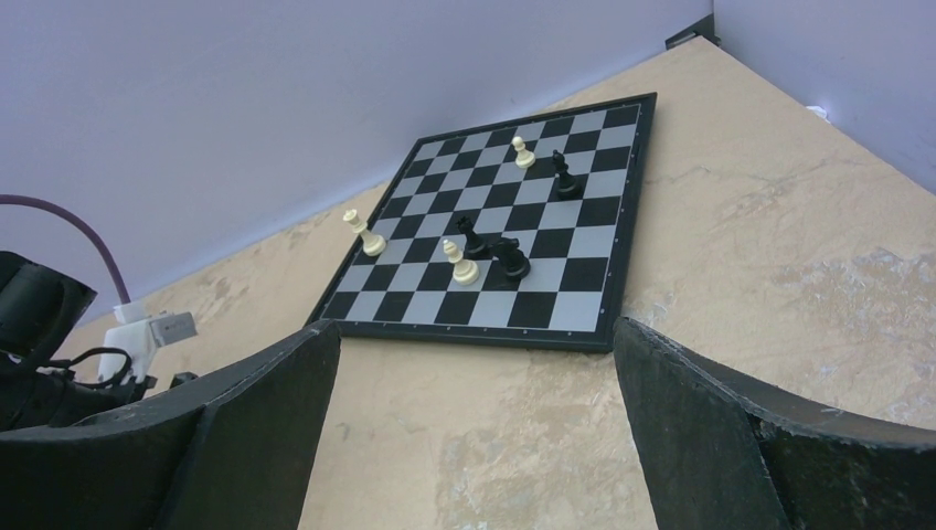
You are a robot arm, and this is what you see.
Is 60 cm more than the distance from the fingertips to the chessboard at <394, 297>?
yes
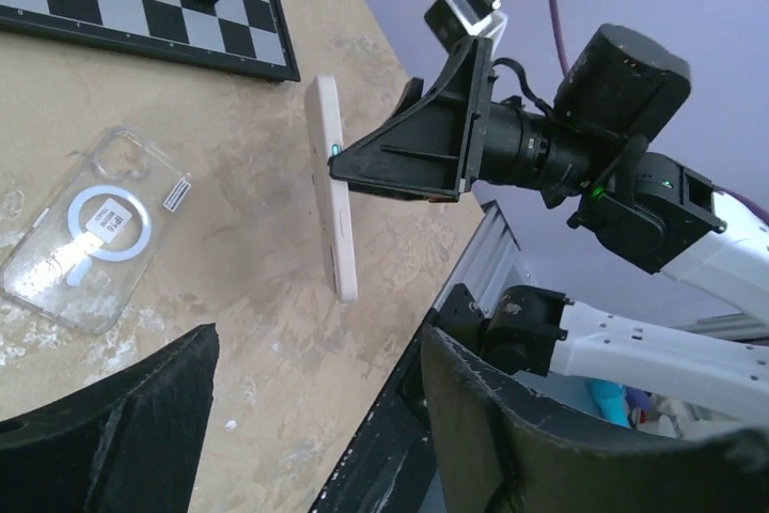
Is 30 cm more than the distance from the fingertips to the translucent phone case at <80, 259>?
yes
